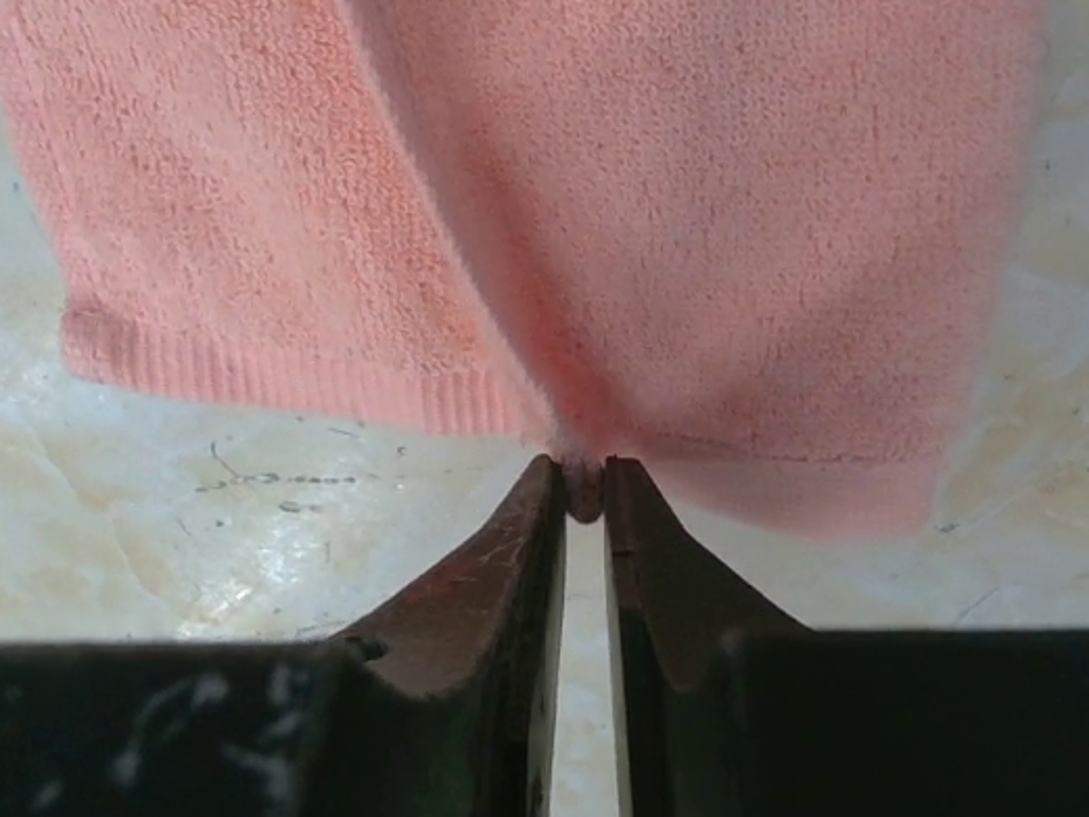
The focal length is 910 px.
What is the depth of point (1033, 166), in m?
0.14
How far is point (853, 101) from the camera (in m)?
0.13
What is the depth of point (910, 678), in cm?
3.3
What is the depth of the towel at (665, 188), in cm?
14.4
